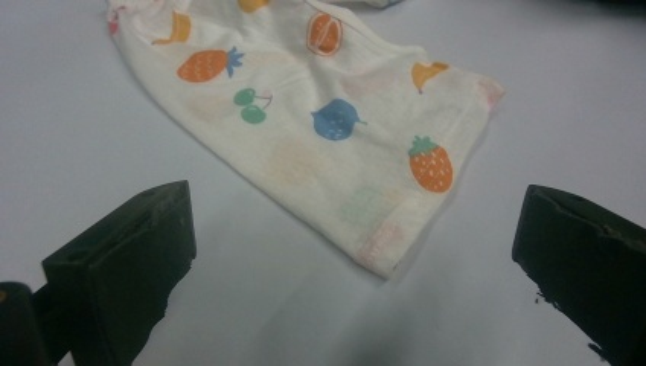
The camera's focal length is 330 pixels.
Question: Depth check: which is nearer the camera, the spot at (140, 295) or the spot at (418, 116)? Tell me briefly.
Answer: The spot at (140, 295) is closest.

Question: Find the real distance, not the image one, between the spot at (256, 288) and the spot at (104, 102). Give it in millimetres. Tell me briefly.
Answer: They're about 145 mm apart.

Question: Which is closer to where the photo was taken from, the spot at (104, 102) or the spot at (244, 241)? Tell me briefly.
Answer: The nearer one is the spot at (244, 241).

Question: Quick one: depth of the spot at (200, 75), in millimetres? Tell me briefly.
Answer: Looks like 205 mm.

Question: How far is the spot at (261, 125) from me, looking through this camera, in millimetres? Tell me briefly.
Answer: Somewhere near 184 mm.

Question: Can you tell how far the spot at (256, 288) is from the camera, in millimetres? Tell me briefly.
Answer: 132 mm from the camera.

